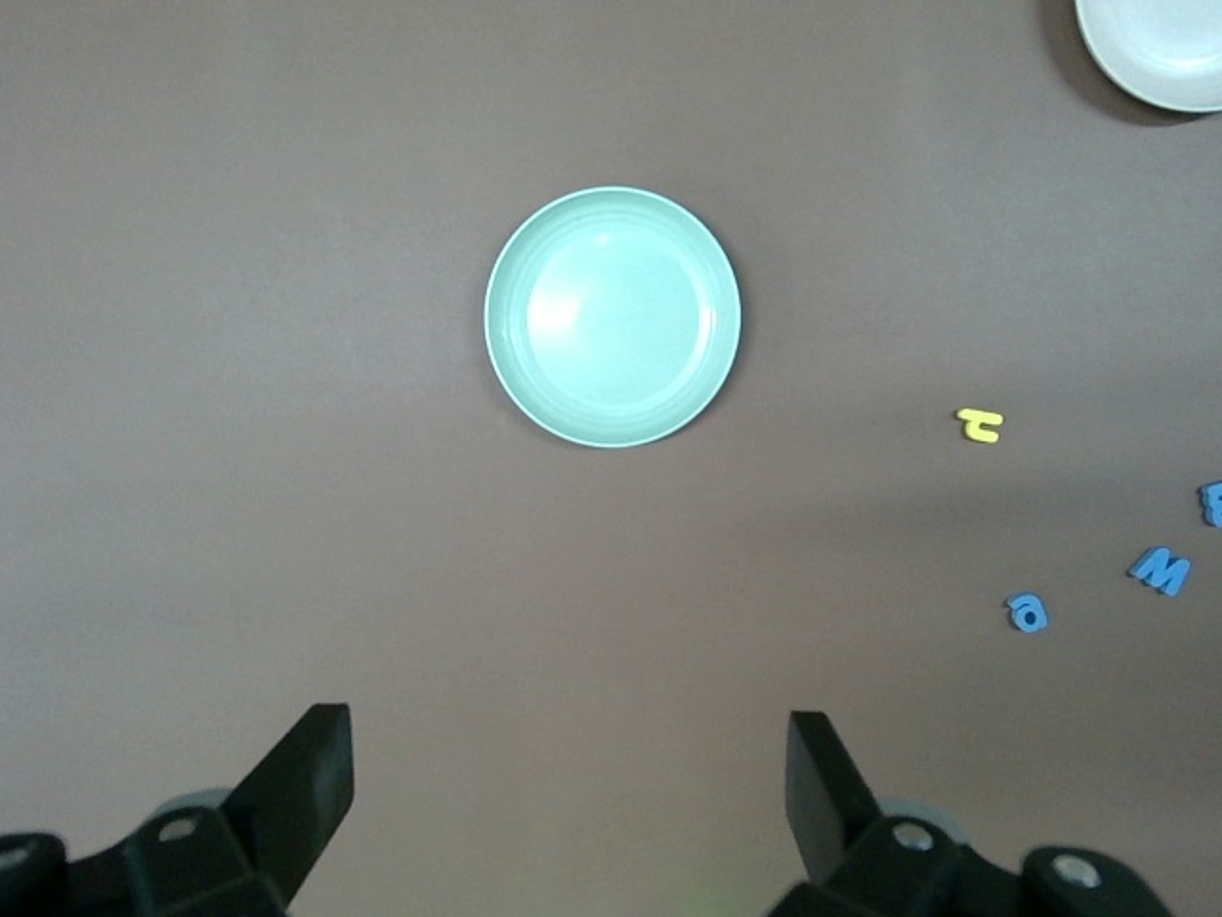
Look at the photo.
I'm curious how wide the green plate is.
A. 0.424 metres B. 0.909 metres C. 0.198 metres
C

